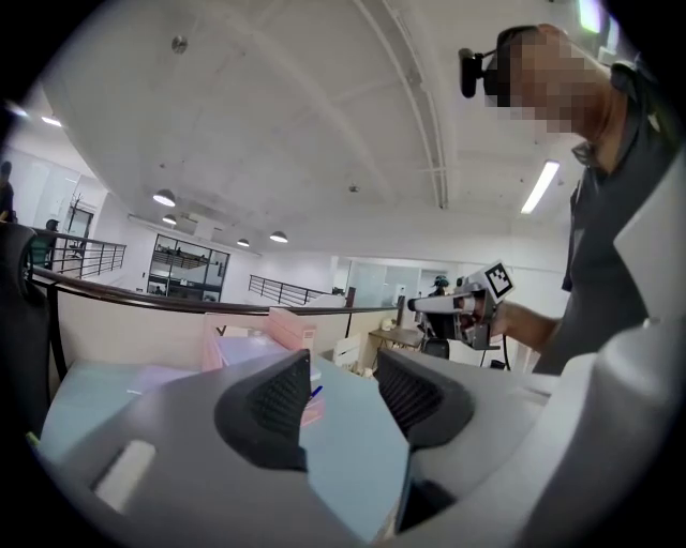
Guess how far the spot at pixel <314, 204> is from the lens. approx. 461.7 cm
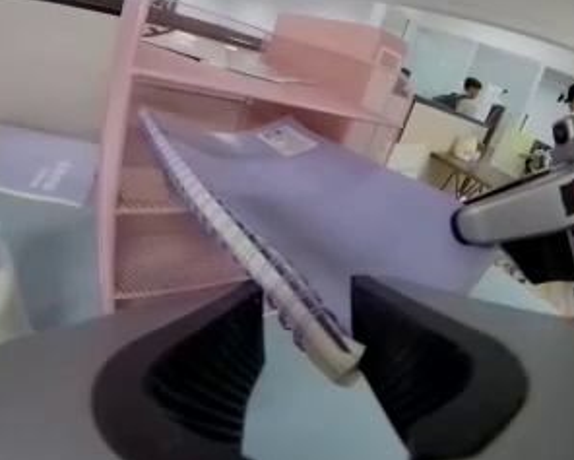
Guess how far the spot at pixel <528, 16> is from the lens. approx. 208.1 cm
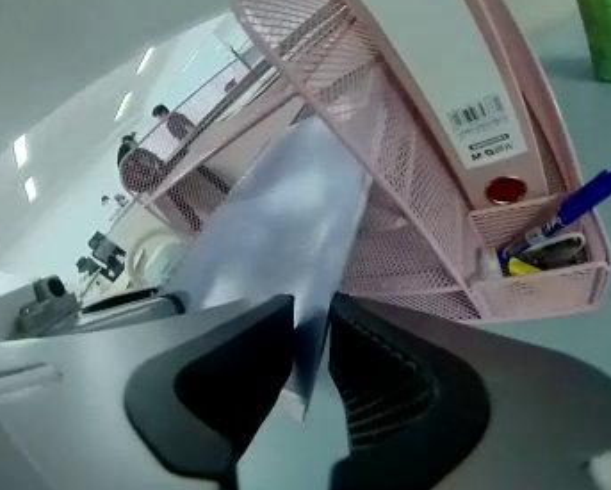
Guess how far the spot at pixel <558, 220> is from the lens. approx. 13.8 cm
